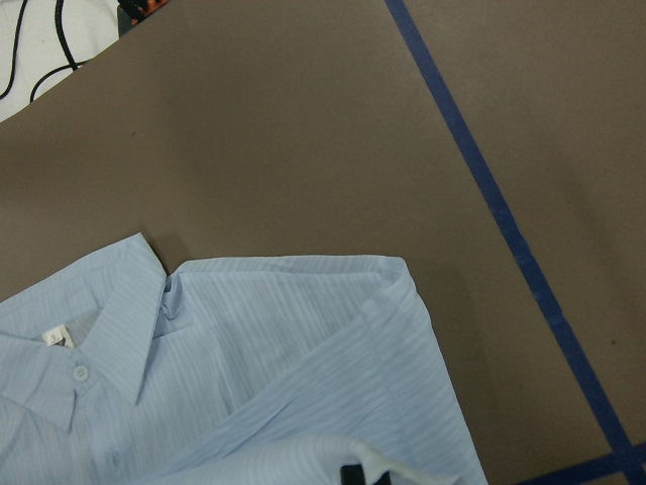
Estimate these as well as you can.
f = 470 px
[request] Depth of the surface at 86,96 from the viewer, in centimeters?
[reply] around 38.1 cm
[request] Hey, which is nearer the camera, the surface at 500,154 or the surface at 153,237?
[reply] the surface at 500,154
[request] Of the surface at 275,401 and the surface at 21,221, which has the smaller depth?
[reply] the surface at 275,401
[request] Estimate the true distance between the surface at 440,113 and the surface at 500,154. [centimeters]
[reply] around 4.5 cm
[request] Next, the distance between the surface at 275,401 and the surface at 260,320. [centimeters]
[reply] around 5.3 cm
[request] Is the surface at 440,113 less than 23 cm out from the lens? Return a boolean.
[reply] false
